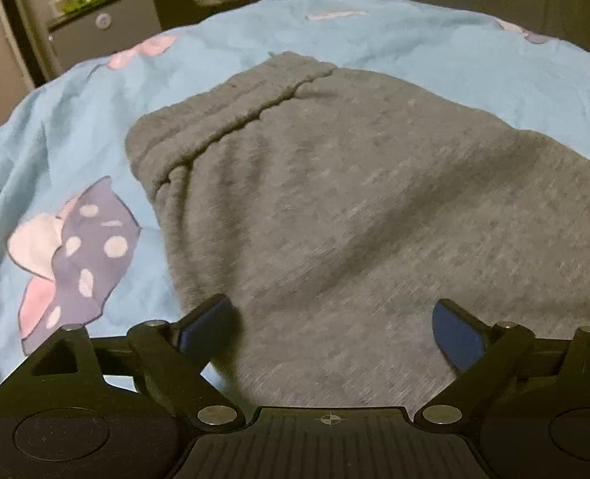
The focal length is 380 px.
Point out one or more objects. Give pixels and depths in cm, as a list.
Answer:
- grey pants (353, 191): 17.4 cm
- blue bedsheet (47, 151): 30.6 cm

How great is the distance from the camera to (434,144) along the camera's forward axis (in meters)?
0.176

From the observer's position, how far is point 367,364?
138mm

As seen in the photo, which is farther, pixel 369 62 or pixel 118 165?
pixel 369 62

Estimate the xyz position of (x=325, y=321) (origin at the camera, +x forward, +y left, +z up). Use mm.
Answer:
(150, -12, -33)

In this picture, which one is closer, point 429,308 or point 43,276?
point 429,308

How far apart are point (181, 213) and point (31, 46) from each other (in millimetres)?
1523

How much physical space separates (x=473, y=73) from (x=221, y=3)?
1219 millimetres

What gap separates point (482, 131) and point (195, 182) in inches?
5.79

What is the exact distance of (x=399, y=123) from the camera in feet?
0.610

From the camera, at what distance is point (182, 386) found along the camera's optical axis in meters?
0.073

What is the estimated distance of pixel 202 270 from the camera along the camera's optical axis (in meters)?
0.156

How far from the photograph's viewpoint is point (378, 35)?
1.158 feet

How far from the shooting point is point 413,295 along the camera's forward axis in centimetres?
15.6

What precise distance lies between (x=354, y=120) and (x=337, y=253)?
7.4cm

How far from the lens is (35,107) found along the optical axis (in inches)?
14.83

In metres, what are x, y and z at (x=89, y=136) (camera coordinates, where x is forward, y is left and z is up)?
(0.314, 0.195, 0.093)

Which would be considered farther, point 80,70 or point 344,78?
point 80,70
